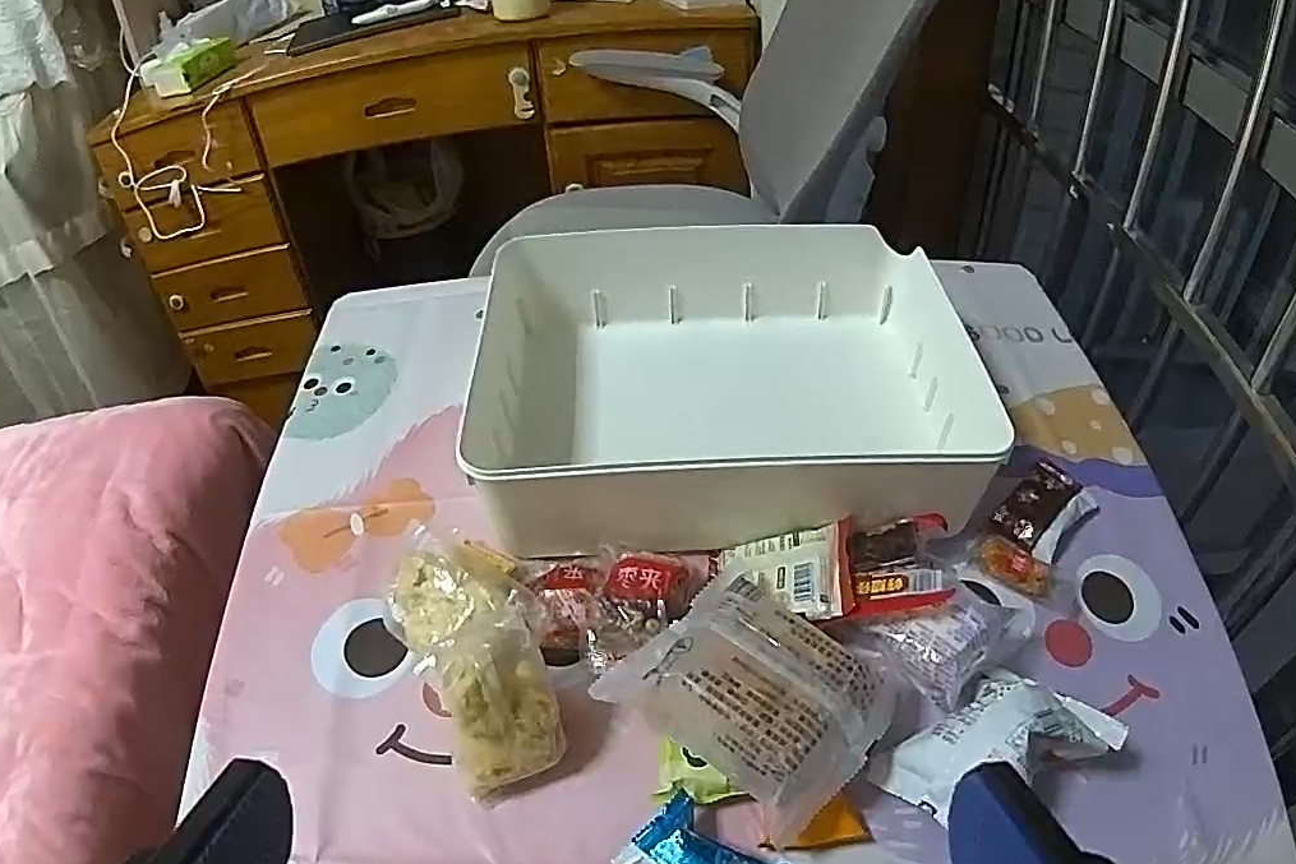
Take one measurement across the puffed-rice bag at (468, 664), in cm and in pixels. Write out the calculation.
Physical size ≈ 6.2 cm
Opposite edges: (428, 682), (540, 633)
Apparent size = √((540 − 428)² + (682 − 633)²) = 122 px
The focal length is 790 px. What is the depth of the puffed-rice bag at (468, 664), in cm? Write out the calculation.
Distance from the camera = focal length × physical size / apparent size = 790 × 6.2 / 122 = 40.1 cm
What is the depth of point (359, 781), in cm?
40.8
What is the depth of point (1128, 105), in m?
0.556
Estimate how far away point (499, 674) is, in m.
0.382
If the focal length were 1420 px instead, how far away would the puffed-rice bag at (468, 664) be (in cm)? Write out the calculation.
Distance from the camera = focal length × physical size / apparent size = 1420 × 6.2 / 122 = 72.2 cm
